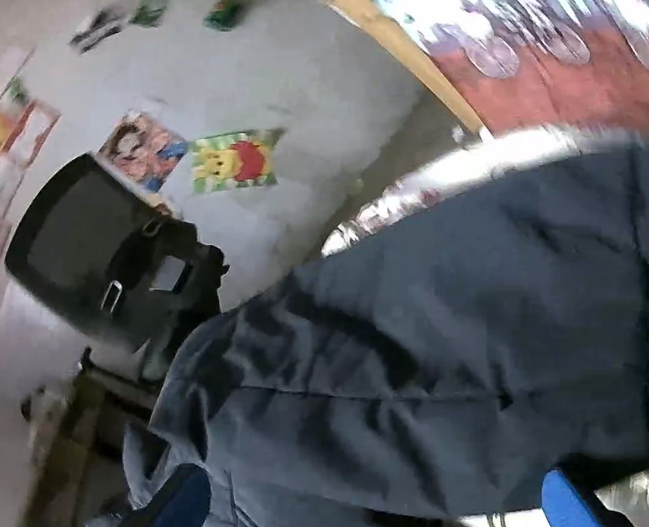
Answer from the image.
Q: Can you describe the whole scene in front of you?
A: A dark, quilted-looking garment fills much of the lower right, with blue-tipped gripper parts at the bottom edge. Behind it, to the left, are a black bag with buckles and some colourful pictures on a pale wall, one with a yellow bear in a red top. At the top right is a reddish printed surface showing bicycles, next to a wooden edge and some shiny silvery material, and the whole view is tilted.
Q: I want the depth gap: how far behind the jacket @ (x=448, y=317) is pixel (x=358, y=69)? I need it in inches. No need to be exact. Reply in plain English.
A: 68 in, approximately.
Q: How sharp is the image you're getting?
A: It's rather soft and grainy, with little fine detail.
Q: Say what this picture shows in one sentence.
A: A dark padded garment is held up close to the camera in a room with a black bag and colourful pictures against a pale wall.
